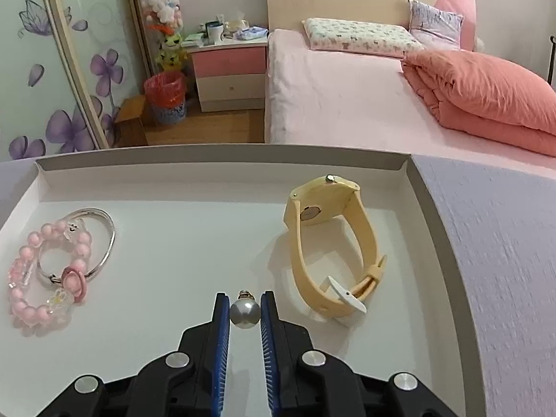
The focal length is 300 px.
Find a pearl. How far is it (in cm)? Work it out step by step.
Pixel: (244, 311)
Endpoints: (236, 326), (254, 299)
Apparent size = sqrt((254 - 236)^2 + (326 - 299)^2) = 32 px
True size ≈ 1.4 cm
Distance = focal length * true size / apparent size = 300 * 1.4 / 32 = 13.1 cm
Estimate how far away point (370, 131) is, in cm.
81.2
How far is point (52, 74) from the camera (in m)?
0.979
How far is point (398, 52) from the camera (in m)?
1.226
